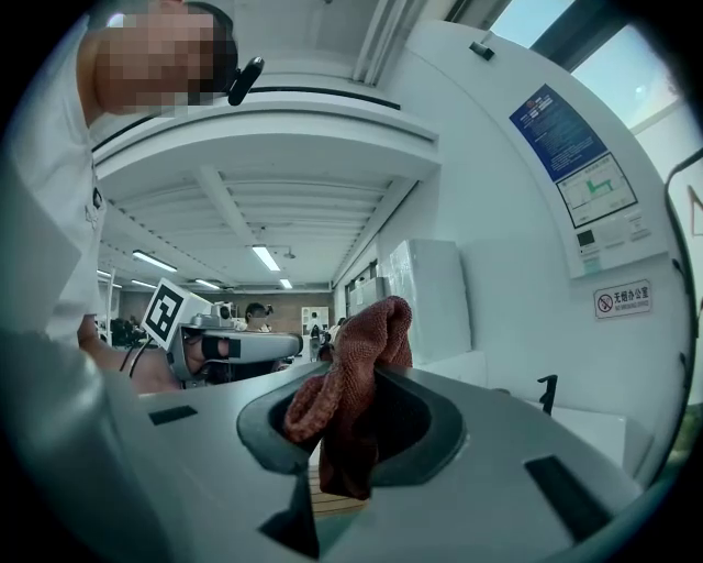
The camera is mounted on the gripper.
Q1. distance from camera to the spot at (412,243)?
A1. Roughly 88 centimetres.

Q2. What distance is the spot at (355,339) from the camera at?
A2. I'd say 9 centimetres.

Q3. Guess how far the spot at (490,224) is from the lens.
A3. I'd estimate 75 centimetres.

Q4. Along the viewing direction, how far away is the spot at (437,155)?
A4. Around 107 centimetres.

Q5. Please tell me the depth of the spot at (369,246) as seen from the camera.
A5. 266 centimetres, roughly.

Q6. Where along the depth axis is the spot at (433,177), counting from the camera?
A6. The camera is 116 centimetres from the spot at (433,177).

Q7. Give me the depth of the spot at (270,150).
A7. Around 89 centimetres.

